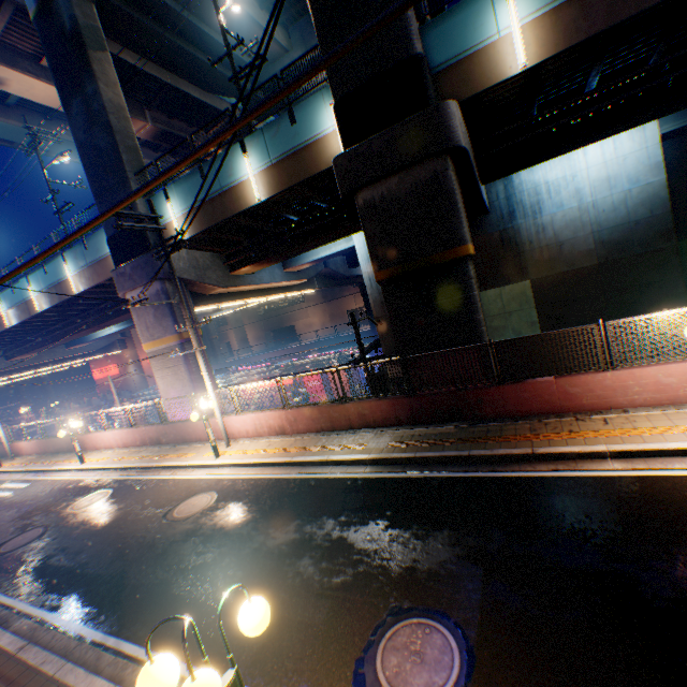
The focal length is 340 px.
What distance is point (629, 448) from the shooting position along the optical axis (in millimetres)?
6941

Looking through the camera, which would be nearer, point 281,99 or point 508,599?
point 281,99

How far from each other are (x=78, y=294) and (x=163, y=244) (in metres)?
13.1

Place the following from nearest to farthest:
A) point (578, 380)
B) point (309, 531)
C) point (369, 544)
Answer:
point (369, 544), point (309, 531), point (578, 380)

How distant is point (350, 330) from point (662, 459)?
52.0 metres

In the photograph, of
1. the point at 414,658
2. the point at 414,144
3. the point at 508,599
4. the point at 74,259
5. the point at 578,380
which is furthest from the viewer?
the point at 74,259

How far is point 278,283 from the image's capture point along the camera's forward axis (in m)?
24.6

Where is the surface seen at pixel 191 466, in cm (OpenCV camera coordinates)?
(-582, 471, 1316)

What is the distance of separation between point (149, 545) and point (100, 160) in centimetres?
1786

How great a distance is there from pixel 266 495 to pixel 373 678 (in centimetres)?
587

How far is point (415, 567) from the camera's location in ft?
18.7

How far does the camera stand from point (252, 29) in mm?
23781

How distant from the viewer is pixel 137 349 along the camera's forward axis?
153 ft

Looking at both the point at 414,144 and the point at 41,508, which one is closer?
the point at 414,144

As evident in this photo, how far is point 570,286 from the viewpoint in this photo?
58.1 feet

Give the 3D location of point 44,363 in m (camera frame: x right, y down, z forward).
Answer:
(-33.89, 2.25, 38.94)

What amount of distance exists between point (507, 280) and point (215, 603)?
18.9m

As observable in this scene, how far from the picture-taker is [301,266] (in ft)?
82.8

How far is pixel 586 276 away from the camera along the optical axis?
17.3m

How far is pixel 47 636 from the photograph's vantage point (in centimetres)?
643

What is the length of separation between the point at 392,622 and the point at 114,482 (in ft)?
45.2

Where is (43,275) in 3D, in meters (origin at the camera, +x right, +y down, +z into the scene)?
(-19.69, -4.47, 22.55)

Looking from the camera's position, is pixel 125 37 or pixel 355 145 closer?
pixel 355 145
